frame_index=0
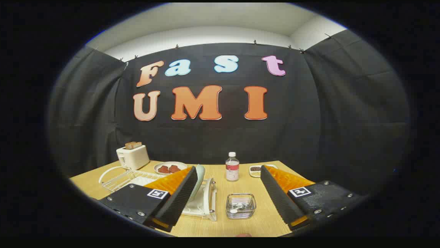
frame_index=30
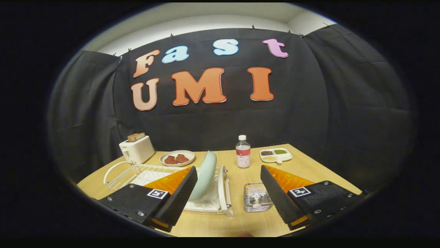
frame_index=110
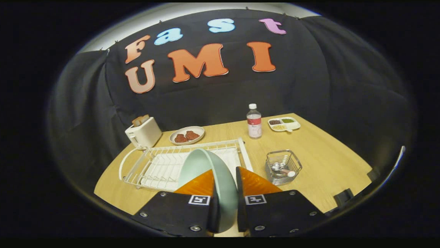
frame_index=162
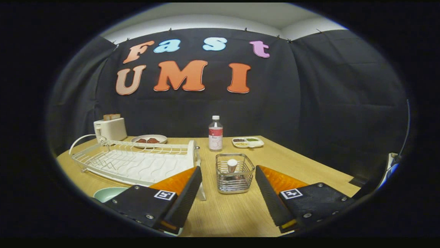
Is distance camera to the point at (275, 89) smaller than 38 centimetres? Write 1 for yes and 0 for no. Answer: 0
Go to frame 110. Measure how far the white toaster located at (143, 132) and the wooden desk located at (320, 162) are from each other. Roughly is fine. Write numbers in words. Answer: Seventy-eight centimetres
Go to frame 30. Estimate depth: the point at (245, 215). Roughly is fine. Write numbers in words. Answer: Twenty-four centimetres
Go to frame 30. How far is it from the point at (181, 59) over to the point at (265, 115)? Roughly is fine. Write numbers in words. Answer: Sixty-six centimetres
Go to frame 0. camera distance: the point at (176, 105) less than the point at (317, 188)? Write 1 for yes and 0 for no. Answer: 0
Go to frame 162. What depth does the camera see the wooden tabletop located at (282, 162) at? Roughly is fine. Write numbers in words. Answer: Forty-one centimetres
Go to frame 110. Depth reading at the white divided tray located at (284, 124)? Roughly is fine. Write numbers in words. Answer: Fifty-eight centimetres
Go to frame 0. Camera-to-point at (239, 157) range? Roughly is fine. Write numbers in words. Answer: Seventy-four centimetres
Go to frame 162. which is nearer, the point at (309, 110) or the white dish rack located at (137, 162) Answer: The white dish rack located at (137, 162)
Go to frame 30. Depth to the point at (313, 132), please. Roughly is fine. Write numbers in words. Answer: Sixty-nine centimetres
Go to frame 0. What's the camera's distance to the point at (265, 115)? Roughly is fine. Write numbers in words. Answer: Seventy-four centimetres
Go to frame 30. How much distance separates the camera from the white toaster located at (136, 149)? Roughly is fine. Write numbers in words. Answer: Fifty-five centimetres
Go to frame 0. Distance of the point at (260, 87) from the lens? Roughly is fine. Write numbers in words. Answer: Seventy-four centimetres
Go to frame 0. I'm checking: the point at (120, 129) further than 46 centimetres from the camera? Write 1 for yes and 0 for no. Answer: 1
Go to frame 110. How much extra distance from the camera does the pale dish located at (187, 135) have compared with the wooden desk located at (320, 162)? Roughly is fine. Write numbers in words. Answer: Thirty-four centimetres
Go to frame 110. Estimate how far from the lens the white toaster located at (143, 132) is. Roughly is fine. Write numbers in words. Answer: Fifty-five centimetres
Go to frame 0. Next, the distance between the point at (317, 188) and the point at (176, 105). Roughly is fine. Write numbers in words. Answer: Eighty centimetres
